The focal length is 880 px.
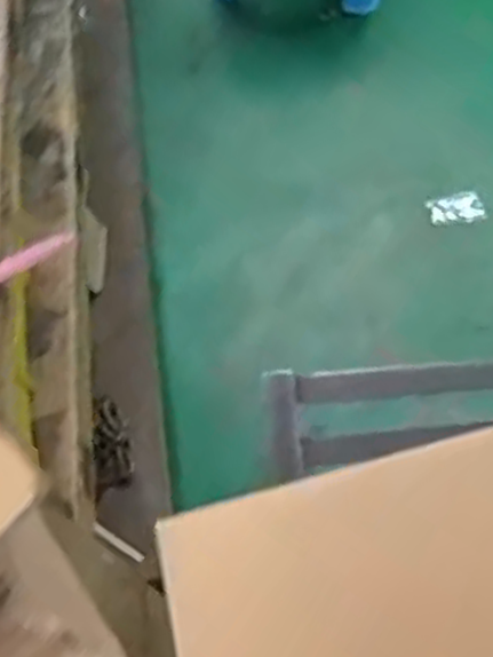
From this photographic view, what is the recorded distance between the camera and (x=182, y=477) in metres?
1.152

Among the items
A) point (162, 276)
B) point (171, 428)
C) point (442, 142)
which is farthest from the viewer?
point (442, 142)

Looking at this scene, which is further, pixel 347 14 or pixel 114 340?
pixel 347 14

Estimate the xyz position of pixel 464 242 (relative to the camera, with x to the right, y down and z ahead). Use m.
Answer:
(0.361, -0.142, 1.433)

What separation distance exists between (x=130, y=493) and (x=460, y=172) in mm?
835

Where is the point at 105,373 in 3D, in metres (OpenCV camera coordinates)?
(-0.177, 0.055, 1.150)

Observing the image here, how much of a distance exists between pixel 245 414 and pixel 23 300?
1.626 feet

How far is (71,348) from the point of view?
796 millimetres

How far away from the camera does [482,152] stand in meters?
1.542

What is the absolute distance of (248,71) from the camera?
68.36 inches

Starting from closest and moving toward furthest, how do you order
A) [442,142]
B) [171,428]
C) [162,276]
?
[171,428] < [162,276] < [442,142]

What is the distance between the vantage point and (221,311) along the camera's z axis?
1298mm

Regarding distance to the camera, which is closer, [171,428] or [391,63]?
[171,428]

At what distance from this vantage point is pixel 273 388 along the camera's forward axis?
1074 millimetres

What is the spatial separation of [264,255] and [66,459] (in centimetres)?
65.9

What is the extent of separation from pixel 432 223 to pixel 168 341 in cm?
50.3

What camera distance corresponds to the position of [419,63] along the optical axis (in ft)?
5.370

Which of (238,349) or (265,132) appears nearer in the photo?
(238,349)

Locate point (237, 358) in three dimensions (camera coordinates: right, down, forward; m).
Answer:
(-0.012, 0.042, 1.272)

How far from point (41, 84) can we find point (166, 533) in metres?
0.548

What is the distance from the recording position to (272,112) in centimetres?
164.2

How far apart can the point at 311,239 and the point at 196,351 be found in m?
0.275

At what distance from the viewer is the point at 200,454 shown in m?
1.181
